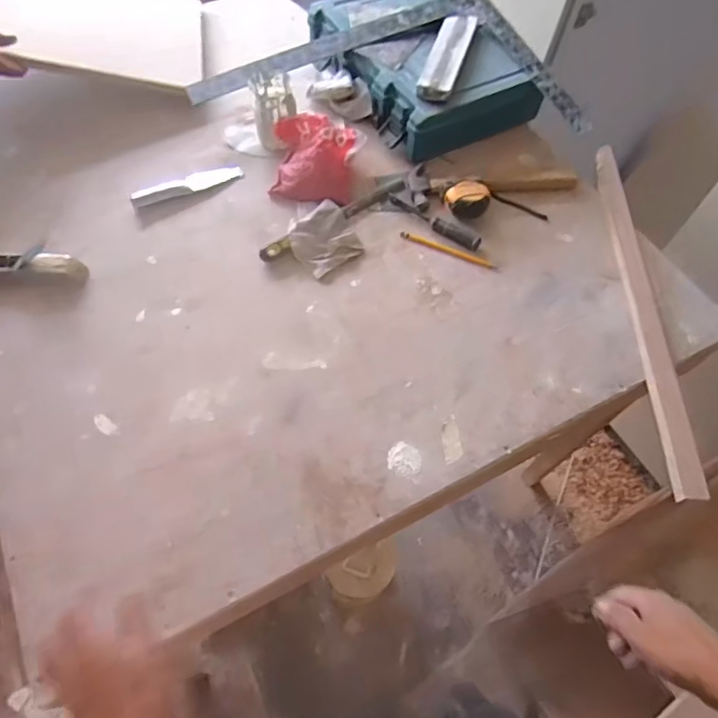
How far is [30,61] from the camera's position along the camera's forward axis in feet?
2.995

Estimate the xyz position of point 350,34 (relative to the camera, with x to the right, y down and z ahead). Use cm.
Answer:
(-1.7, -59.7, 99.5)

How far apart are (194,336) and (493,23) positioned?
0.800 m

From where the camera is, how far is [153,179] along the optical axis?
0.927 meters

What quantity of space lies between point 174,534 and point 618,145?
4.270 feet

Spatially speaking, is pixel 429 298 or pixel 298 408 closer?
pixel 298 408

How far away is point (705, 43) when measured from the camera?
1041mm

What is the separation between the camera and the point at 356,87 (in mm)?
1031

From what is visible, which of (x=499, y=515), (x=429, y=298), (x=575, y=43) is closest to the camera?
(x=429, y=298)

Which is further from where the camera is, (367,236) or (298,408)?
(367,236)

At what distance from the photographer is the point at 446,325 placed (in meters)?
0.822

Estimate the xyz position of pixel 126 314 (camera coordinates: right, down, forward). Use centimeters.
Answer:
(-34.8, -6.6, 80.0)

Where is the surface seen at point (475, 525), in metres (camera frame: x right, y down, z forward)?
(0.302, 0.434, 1.438)

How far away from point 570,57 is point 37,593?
1473 millimetres

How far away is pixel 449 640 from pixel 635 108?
1299 mm

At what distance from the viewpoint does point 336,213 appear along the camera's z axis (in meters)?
0.890

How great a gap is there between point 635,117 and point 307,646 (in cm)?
142.9

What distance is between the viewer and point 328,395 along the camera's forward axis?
749 millimetres

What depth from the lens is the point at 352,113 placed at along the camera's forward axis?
3.476ft

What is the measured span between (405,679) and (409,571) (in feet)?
0.762

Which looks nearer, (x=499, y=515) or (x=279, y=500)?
(x=279, y=500)

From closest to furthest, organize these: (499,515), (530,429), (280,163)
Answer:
(530,429), (280,163), (499,515)

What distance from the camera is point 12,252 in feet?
2.654
